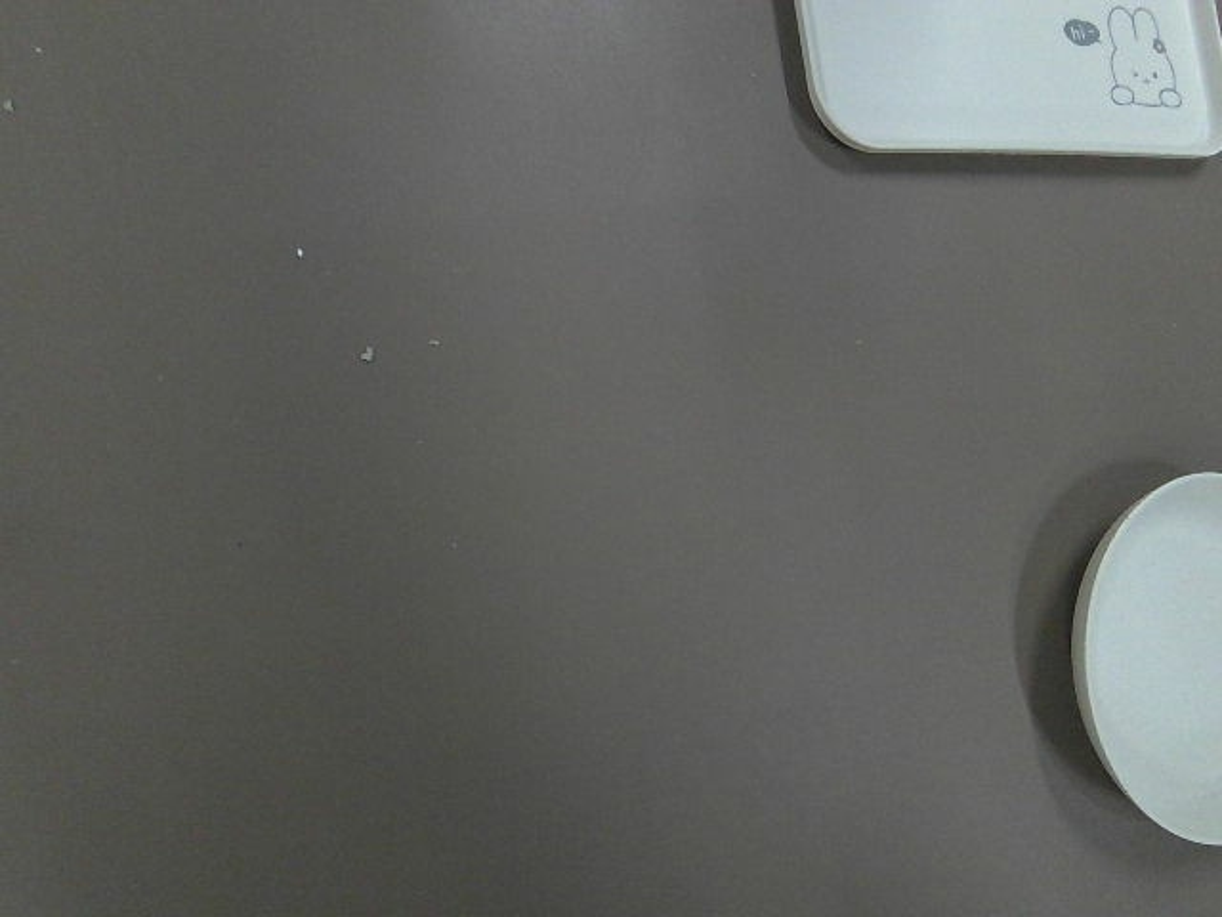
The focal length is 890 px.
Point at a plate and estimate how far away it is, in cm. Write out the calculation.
Position in the image: (1148, 619)
Edges: (1147, 497), (1147, 812)
Apparent size = 812 - 497 = 315 px
Physical size ≈ 16.5 cm
Distance from the camera = focal length · physical size / apparent size = 890 · 16.5 / 315 = 46.6 cm
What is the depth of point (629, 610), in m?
0.39
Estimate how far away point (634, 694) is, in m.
0.39
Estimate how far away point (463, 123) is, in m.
0.39
